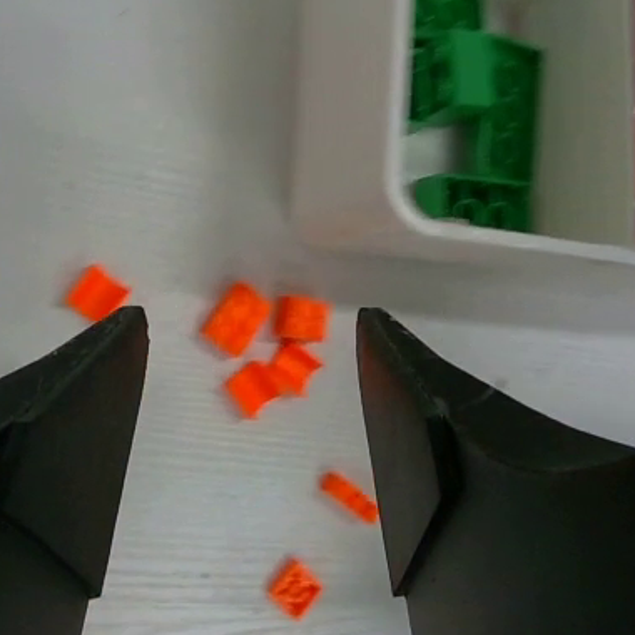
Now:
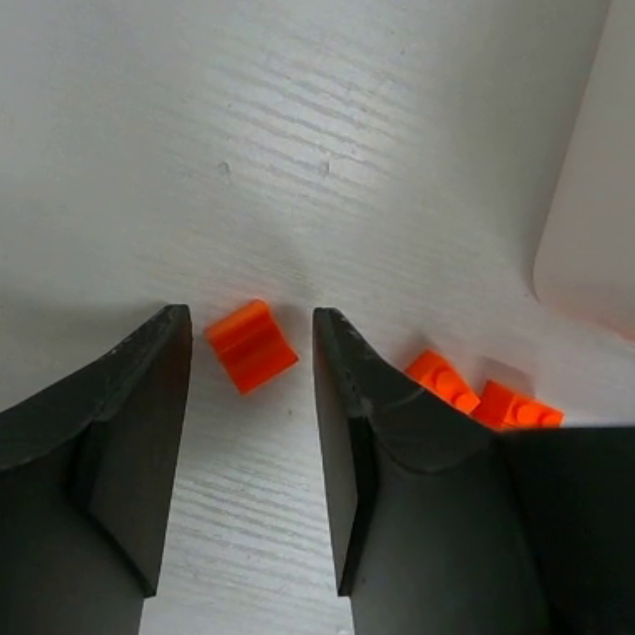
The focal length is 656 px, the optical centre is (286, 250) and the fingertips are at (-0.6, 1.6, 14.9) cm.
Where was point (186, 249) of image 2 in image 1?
[51, 242]
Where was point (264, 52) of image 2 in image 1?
[86, 108]
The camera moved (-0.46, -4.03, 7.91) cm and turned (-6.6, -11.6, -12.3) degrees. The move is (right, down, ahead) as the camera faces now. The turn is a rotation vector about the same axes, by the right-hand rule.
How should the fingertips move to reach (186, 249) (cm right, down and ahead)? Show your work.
Match in image 1: (51, 242)
Lens distortion: small
With the camera's turn undone = (51, 242) rotated by (6.6, 11.6, 12.3) degrees = (205, 134)
Shift in y = 134 - 249 = -115 px
Pixels from centre = 134 - 250 = -116 px
Depth = (focal length × move down - pixels from centre × move ahead) / shift = (656 × (-4.03) - (-116) × 7.91) / (-115) = (-2643.68 - (-917.56)) / (-115) = -1726.12 / (-115) = 15.0 cm
Right of the camera = (x - centre x) × depth / focal length = (186 - 286) × 15.0 / 656 = -2.3 cm
Down from the camera = (y - centre y) × depth / focal length = (249 - 250) × 15.0 / 656 = 0.0 cm
Offset = (right, down, depth) - fingertips = (-2.3, 0.0, 15.0) - (-0.6, 1.6, 14.9) = (-1.7, -1.6, 0.1) cm
Would the fingertips close on that exact spot? maybe
